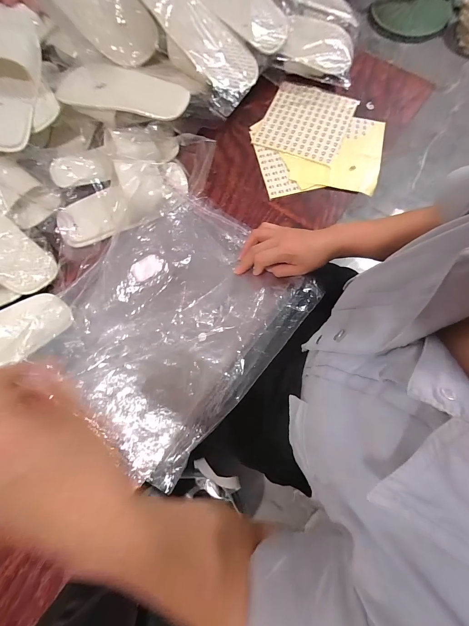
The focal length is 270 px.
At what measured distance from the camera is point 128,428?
1.253ft

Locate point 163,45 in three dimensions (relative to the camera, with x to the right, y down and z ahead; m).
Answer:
(-0.121, -0.458, 0.461)

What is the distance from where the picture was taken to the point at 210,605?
0.225 metres

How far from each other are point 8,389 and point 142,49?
1.977ft

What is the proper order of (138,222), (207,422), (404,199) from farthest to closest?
(404,199) > (138,222) > (207,422)

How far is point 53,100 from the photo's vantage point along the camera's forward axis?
18.74 inches

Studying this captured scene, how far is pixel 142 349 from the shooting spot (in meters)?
0.415

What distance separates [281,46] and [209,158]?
0.992ft

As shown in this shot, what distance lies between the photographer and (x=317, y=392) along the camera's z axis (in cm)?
27.6

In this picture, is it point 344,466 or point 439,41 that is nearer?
point 344,466

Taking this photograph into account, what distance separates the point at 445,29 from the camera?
1.543 m

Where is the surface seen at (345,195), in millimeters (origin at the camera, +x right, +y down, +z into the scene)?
(201, -213, 488)

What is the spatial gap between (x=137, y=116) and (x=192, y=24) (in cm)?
17.1

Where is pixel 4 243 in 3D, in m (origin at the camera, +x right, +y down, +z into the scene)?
(-0.363, -0.109, 0.424)

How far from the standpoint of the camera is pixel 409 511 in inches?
5.43

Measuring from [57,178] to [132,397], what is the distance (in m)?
0.403

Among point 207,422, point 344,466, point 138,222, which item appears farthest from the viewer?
point 138,222

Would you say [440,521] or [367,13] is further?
[367,13]

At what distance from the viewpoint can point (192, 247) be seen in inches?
17.90

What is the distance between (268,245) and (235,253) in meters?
0.070

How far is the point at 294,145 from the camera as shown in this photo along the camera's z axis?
511mm

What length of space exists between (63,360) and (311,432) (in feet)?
1.182

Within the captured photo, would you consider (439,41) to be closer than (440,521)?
No
